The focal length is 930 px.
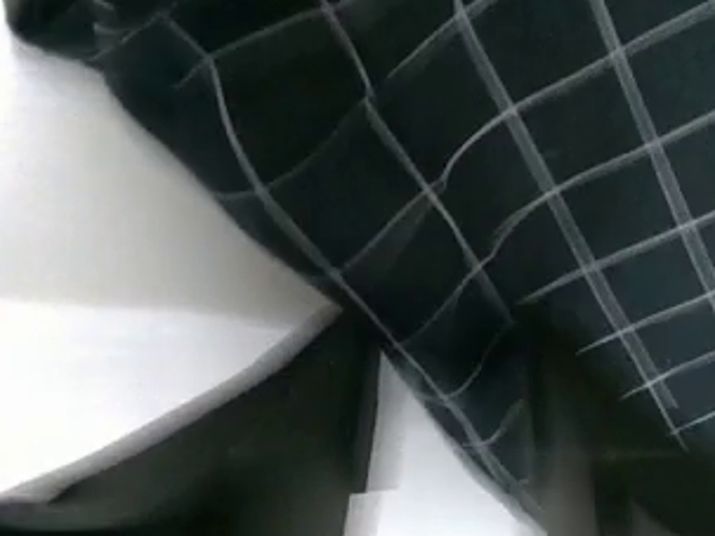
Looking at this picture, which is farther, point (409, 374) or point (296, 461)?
point (409, 374)

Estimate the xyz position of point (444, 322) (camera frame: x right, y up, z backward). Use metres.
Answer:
(0.014, -0.008, -0.144)

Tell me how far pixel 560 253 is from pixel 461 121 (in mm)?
31

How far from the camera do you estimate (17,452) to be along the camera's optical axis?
15.8 cm

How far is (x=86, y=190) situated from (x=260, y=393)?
0.039 metres

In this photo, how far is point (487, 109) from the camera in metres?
0.125

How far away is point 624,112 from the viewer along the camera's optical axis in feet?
0.415

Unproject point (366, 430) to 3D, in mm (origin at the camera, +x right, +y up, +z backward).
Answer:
(2, -24, -139)

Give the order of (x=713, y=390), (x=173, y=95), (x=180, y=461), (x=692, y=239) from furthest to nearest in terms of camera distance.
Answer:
1. (x=713, y=390)
2. (x=692, y=239)
3. (x=173, y=95)
4. (x=180, y=461)

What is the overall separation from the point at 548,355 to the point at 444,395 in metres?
0.040

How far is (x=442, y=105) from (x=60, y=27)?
4.7 cm

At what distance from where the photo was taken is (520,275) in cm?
14.4

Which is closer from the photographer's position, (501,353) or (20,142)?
(20,142)

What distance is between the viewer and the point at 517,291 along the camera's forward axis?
14.6 cm

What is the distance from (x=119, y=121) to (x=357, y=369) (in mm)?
44

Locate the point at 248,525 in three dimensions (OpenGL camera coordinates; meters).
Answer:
(-0.008, -0.019, -0.073)

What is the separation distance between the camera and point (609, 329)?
0.512 ft

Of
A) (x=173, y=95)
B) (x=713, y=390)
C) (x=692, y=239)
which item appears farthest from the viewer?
(x=713, y=390)

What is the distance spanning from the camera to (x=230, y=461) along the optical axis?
0.283ft

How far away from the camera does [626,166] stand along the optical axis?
133mm

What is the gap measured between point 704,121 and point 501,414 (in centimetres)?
6.1

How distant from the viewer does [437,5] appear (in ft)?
0.369

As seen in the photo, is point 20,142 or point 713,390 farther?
point 713,390
